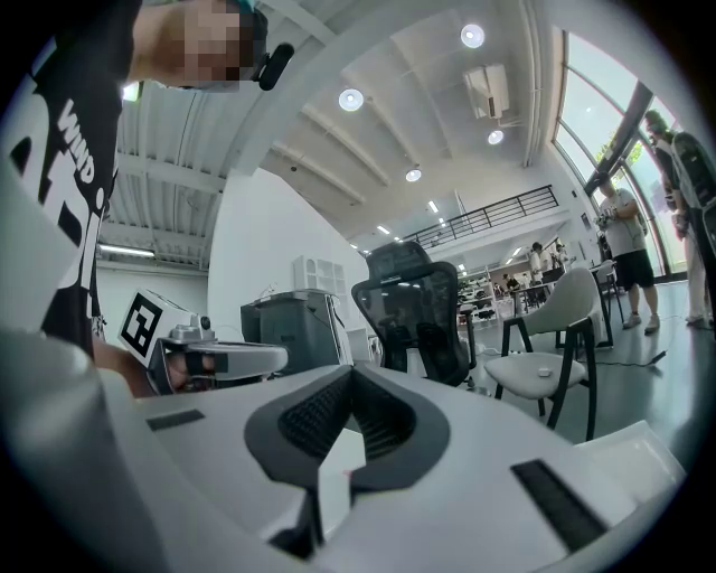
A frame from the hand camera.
From the viewpoint of this photo, point (x=295, y=298) is 1.13 metres away.
A string stretched from point (x=295, y=298) to point (x=509, y=242) would measure 5.96 metres.
As for point (x=289, y=219) and point (x=487, y=317), the farther away is point (x=487, y=317).
Point (x=509, y=242) appears at a camera distance of 4.04 metres.
Relative to the camera, point (x=354, y=137) sits at a depth of 4.15 metres.
